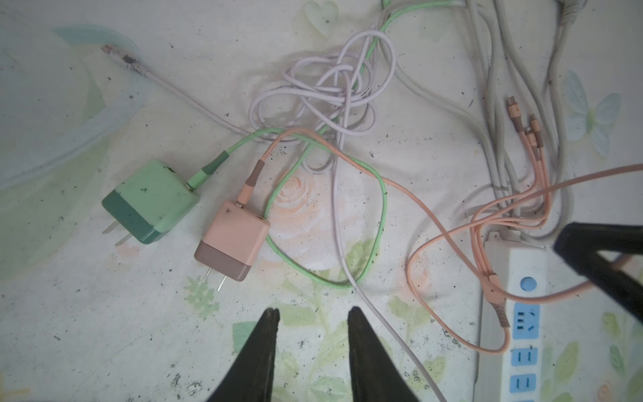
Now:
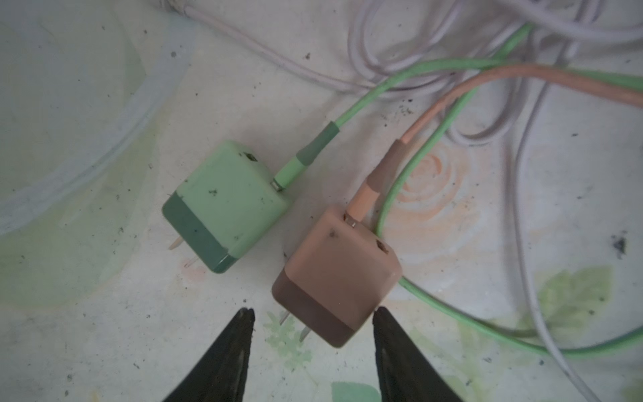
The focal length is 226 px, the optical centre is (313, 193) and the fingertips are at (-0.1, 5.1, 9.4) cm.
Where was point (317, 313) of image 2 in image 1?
[224, 261]
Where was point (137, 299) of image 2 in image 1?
[68, 276]
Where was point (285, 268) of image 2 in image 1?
[202, 239]
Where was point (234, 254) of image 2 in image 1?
[159, 229]
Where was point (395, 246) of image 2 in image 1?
[275, 228]
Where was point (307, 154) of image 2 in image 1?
[209, 168]
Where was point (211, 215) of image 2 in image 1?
[141, 204]
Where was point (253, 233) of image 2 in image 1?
[172, 214]
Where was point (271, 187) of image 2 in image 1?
[184, 187]
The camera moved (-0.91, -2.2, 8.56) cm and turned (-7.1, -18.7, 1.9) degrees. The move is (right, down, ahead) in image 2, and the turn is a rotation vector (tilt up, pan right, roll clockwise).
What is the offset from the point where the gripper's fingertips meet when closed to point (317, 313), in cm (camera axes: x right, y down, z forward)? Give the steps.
In image 1: (224, 261)
Lens distortion: small
Without the rotation = (224, 261) rotated by (7.1, 18.7, -1.9) degrees = (305, 229)
Parallax in y = 229 − 313 = -84 px
Pixels from centre = 229 − 193 = 36 px
Depth = (focal length × move down − pixels from centre × move ahead) / parallax = (226 × (-2.2) − 36 × 8.56) / (-84) = (-497.2 − 308.16) / (-84) = -805.36 / (-84) = 9.6 cm
Right of the camera ≈ 0.1 cm
Down from the camera ≈ 4.8 cm
From the fingertips = (right, down, depth) − fingertips = (0.1, 4.8, 9.6) − (-0.1, 5.1, 9.4) = (0.2, -0.3, 0.2) cm
Between the fingers? yes
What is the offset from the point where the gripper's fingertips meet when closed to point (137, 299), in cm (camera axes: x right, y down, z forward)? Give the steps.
In image 1: (68, 276)
Lens distortion: small
Without the rotation = (68, 276) rotated by (7.1, 18.7, -1.9) degrees = (196, 236)
Parallax in y = 236 − 299 = -63 px
Pixels from centre = 236 − 193 = 43 px
Depth = (focal length × move down − pixels from centre × move ahead) / parallax = (226 × (-2.2) − 43 × 8.56) / (-63) = (-497.2 − 368.08) / (-63) = -865.28 / (-63) = 13.7 cm
Right of the camera ≈ -10.7 cm
Down from the camera ≈ 6.0 cm
From the fingertips = (right, down, depth) − fingertips = (-10.7, 6.0, 13.7) − (-0.1, 5.1, 9.4) = (-10.6, 0.9, 4.3) cm
Between the fingers? no
